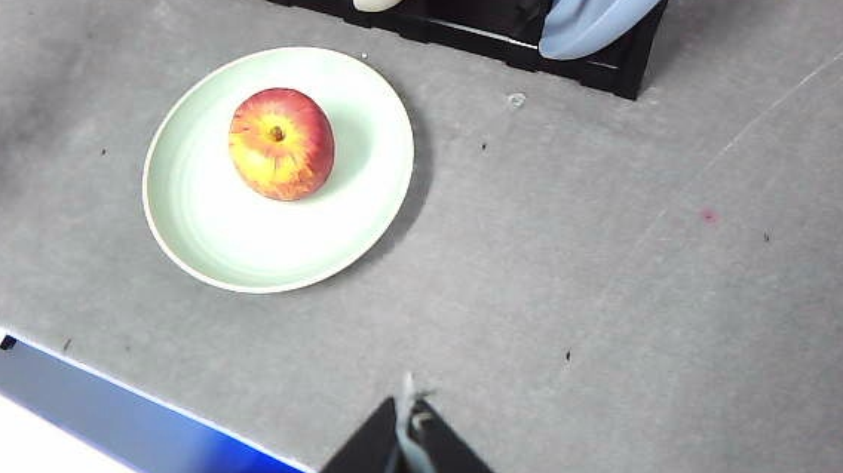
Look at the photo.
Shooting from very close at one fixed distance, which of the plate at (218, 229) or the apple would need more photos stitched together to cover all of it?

The plate.

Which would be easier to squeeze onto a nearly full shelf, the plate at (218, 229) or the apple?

The apple.

